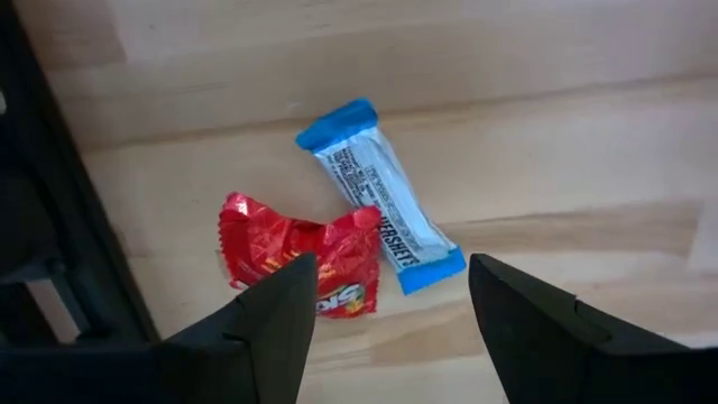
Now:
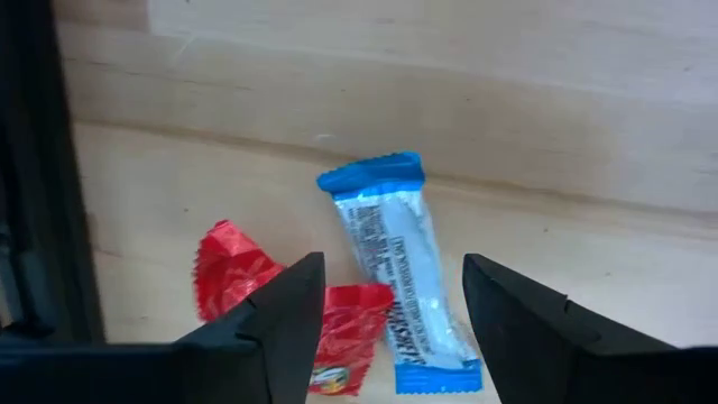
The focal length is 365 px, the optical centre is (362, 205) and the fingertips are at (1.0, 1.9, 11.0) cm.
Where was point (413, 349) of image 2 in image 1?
[406, 252]
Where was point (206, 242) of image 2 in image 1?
[224, 214]
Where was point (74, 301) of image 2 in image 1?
[124, 303]
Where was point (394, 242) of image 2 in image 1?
[368, 170]
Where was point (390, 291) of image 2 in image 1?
[377, 209]
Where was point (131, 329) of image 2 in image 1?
[175, 316]
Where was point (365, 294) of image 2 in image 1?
[357, 219]
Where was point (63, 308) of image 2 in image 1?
[122, 309]
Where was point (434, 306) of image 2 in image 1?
[413, 212]
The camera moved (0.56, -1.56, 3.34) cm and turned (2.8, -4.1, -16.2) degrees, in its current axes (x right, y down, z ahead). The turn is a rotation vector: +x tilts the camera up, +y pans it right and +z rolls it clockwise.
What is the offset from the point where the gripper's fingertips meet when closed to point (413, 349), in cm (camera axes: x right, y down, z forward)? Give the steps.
Match in image 1: (406, 252)
Lens distortion: small
Corrected for the turn = (406, 252) rotated by (-2.8, 4.1, 16.2) degrees = (415, 285)
Parallax in y = 285 - 349 = -64 px
Pixels from centre = 285 - 205 = 80 px
Depth = (focal length × move down - pixels from centre × move ahead) / parallax = (365 × (-1.56) - 80 × 3.34) / (-64) = (-569.4 - 267.2) / (-64) = -836.6 / (-64) = 13.1 cm
Right of the camera = (x - centre x) × depth / focal length = (413 - 362) × 13.1 / 365 = 1.8 cm
Down from the camera = (y - centre y) × depth / focal length = (349 - 205) × 13.1 / 365 = 5.2 cm
From the fingertips = (right, down, depth) - fingertips = (1.8, 5.2, 13.1) - (1.0, 1.9, 11.0) = (0.8, 3.3, 2.1) cm
Between the fingers? no
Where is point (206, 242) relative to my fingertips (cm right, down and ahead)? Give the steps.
Match in image 1: (224, 214)
Lens distortion: small
Corrected for the turn = (224, 214) rotated by (-2.8, 4.1, 16.2) degrees = (253, 197)
Parallax in x = 253 - 206 = 47 px
Pixels from centre = 253 - 362 = -109 px
Depth = (focal length × move right - pixels from centre × move ahead) / parallax = (365 × 0.56 - (-109) × 3.34) / 47 = (204.4 - (-364.06)) / 47 = 568.46 / 47 = 12.1 cm
Right of the camera = (x - centre x) × depth / focal length = (206 - 362) × 12.1 / 365 = -5.2 cm
Down from the camera = (y - centre y) × depth / focal length = (242 - 205) × 12.1 / 365 = 1.2 cm
From the fingertips = (right, down, depth) - fingertips = (-5.2, 1.2, 12.1) - (1.0, 1.9, 11.0) = (-6.2, -0.7, 1.1) cm
Between the fingers? no
